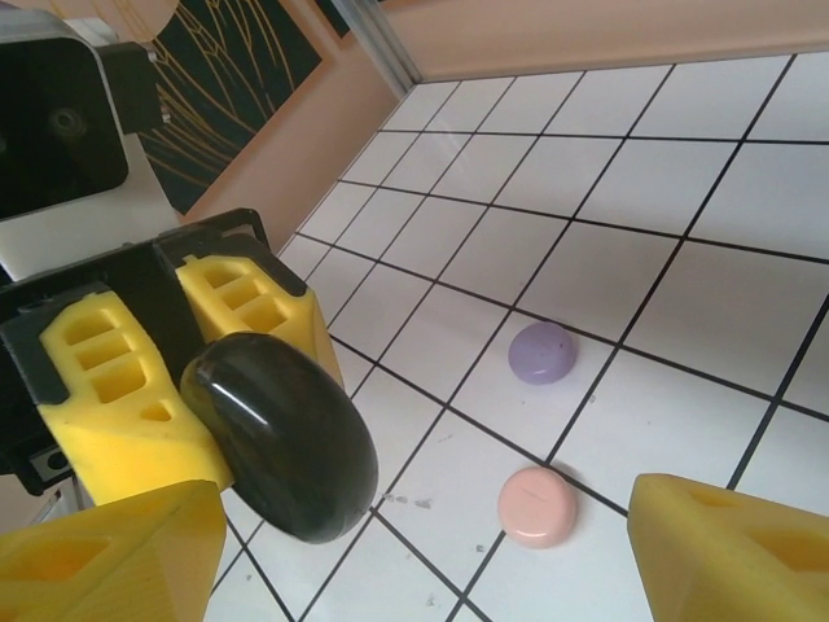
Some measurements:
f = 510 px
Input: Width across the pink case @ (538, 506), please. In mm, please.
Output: It's about 49 mm across.
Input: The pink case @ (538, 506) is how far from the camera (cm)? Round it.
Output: It's about 31 cm away.
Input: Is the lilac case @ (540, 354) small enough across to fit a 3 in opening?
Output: yes
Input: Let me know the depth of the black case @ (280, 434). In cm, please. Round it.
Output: It's roughly 9 cm from the lens.
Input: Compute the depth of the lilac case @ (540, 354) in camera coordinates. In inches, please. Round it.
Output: It's 15 in away.
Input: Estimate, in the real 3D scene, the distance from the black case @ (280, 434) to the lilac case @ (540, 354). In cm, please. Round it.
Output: roughly 30 cm
